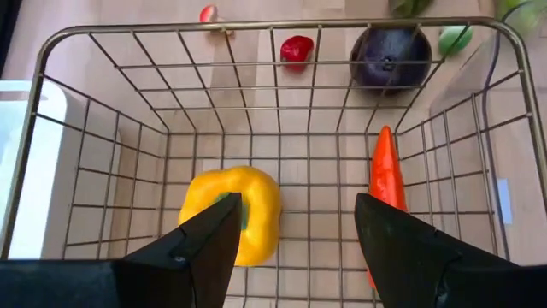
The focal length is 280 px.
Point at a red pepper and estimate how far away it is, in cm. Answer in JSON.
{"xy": [386, 176], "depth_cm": 23.8}
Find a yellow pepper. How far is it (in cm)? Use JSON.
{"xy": [244, 180], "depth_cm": 19.8}
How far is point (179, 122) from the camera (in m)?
0.289
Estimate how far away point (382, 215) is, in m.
0.084
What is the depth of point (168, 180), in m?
0.275
